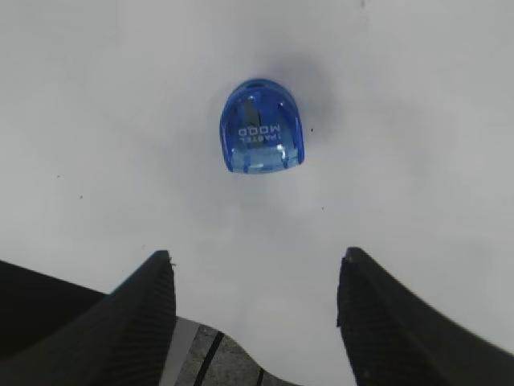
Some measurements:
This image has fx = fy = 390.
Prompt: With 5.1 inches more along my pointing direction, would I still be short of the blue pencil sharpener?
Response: no

